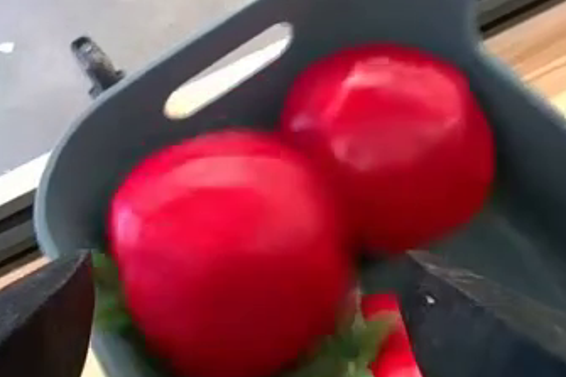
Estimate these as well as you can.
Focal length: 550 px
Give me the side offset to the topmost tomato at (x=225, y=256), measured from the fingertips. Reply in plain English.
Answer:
Lining my fingers up with the topmost tomato at (x=225, y=256) takes a sideways move of 0.5 cm left.
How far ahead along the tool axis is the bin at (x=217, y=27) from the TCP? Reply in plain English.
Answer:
Moving straight along its axis, the tool tip reaches the level of the bin at (x=217, y=27) after 6.8 cm.
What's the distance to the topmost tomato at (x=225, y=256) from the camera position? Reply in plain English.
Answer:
From the viewpoint of this photo, the topmost tomato at (x=225, y=256) is 13.5 cm away.
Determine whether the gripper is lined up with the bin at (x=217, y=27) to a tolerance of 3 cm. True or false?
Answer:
false
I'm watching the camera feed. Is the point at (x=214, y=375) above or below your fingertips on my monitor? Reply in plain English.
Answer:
In the image, the point at (x=214, y=375) is below the fingertips.
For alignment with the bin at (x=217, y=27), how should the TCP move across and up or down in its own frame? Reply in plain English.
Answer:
To center the bin at (x=217, y=27) on the tool axis, the gripper moves 0.6 cm left and 4.4 cm up.
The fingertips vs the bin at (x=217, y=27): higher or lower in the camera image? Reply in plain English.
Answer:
The fingertips are lower in the camera image.
